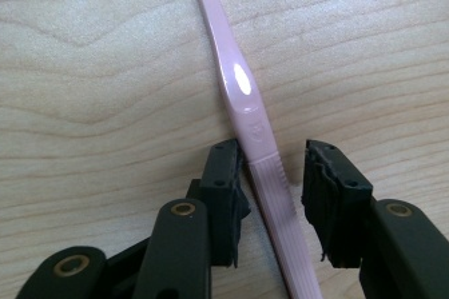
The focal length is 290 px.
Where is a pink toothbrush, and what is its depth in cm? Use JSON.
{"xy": [263, 166], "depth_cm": 9.0}
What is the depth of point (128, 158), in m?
0.101
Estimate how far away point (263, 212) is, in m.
0.094
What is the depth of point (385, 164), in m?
0.116
